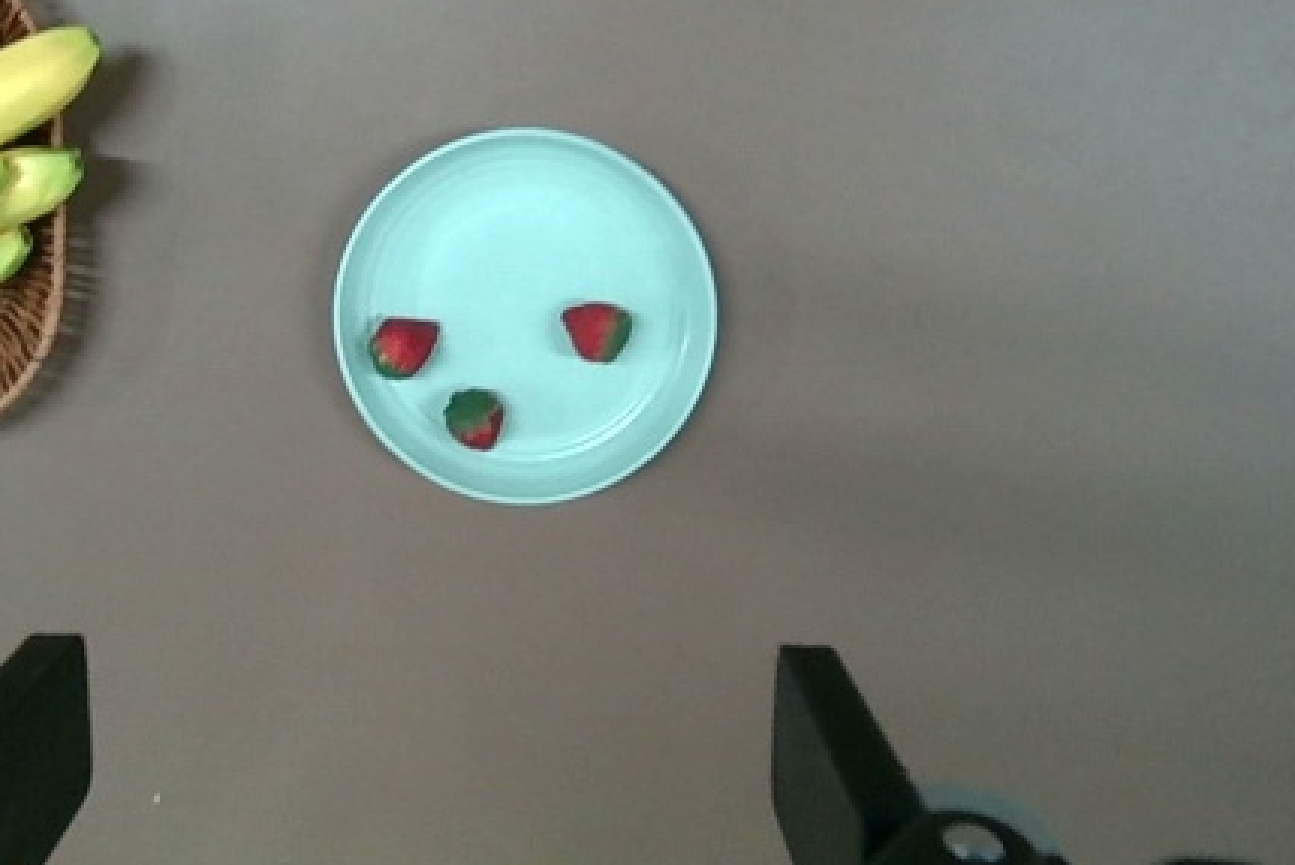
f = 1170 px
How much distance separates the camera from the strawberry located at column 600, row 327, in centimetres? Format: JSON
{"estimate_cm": 59.9}
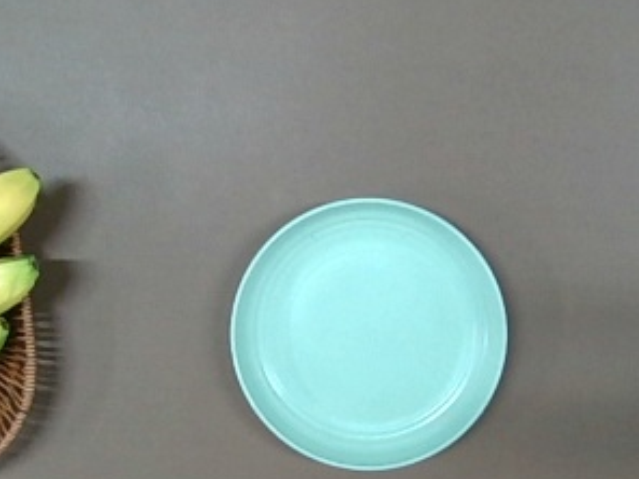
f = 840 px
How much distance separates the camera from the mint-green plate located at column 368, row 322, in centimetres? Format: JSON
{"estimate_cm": 62.1}
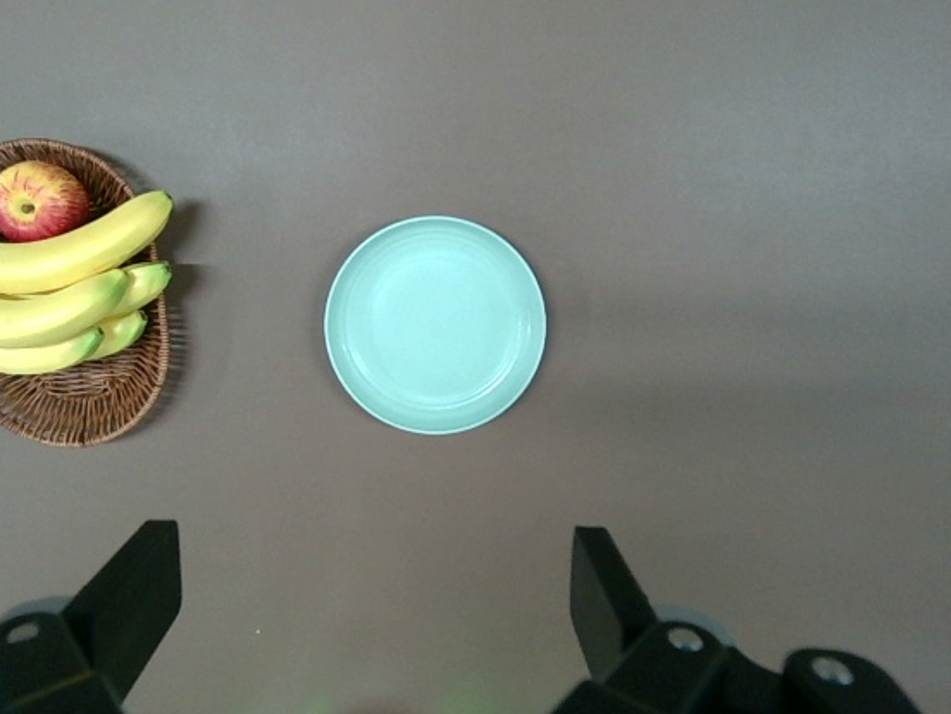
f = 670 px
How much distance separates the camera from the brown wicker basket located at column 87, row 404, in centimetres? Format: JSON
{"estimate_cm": 63.7}
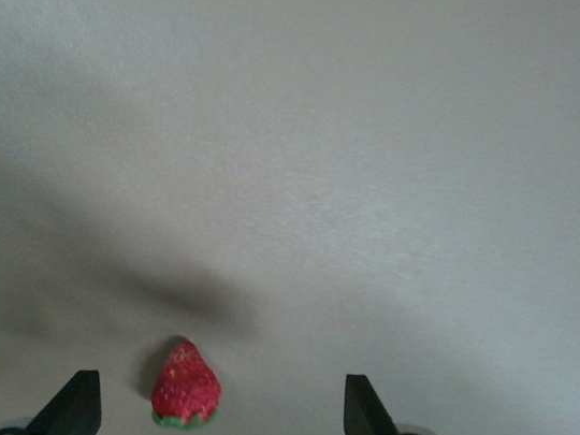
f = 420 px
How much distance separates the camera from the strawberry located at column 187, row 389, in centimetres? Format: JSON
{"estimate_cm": 16.2}
